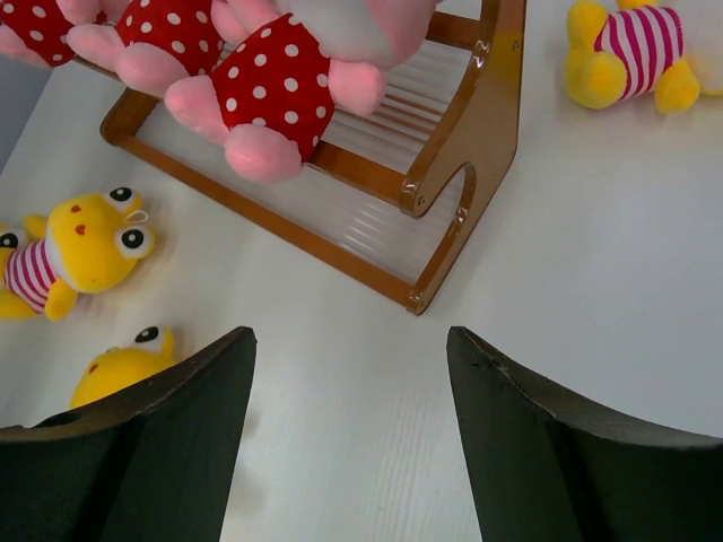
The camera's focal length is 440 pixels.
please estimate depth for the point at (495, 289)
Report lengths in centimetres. 40.3
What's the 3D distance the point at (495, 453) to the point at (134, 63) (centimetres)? 32.8
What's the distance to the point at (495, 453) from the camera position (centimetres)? 9.9
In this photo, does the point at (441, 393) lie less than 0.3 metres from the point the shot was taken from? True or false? False
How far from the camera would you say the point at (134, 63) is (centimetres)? 29.9
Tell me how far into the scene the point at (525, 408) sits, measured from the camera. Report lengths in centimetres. 8.2
